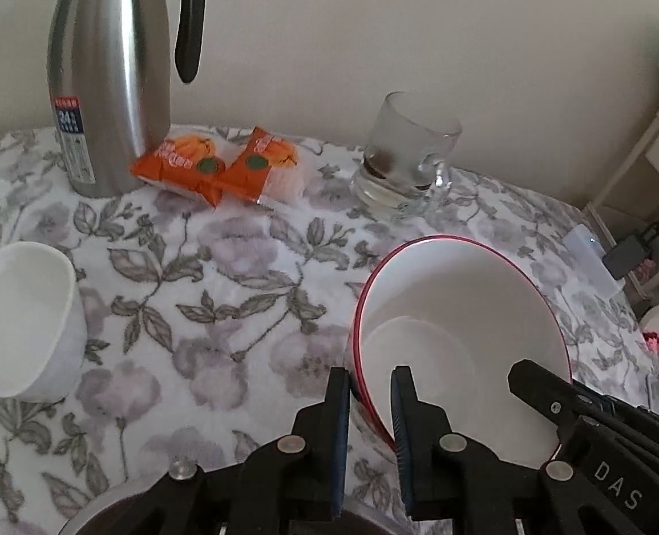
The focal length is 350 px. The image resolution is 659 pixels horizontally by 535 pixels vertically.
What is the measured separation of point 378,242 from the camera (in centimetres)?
33.2

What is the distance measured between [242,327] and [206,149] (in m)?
0.18

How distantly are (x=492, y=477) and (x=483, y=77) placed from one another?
18.64 inches

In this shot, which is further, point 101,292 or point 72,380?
point 101,292

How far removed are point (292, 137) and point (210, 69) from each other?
0.14 meters

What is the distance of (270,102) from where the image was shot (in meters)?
0.41

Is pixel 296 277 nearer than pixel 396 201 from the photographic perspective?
Yes

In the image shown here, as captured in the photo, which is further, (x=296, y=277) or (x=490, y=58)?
(x=490, y=58)

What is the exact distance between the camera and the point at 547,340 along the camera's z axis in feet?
0.49

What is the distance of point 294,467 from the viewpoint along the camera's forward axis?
70mm

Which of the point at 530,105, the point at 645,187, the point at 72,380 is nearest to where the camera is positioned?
the point at 72,380

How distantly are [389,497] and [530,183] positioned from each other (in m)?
0.54

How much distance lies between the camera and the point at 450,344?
176 millimetres

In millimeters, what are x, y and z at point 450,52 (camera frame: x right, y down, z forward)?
(143, -274, 361)

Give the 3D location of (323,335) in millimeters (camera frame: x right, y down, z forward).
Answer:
(-5, 51, 264)

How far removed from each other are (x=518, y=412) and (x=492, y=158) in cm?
44.4

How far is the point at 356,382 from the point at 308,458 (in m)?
0.04

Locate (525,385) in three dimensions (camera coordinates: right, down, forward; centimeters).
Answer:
(9.3, 5.6, 14.2)

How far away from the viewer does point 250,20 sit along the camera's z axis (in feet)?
1.06

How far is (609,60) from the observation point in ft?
1.07

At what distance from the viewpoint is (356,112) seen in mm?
429

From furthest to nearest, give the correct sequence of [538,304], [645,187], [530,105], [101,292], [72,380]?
[645,187] → [530,105] → [101,292] → [72,380] → [538,304]

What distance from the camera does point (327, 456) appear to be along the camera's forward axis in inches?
2.93
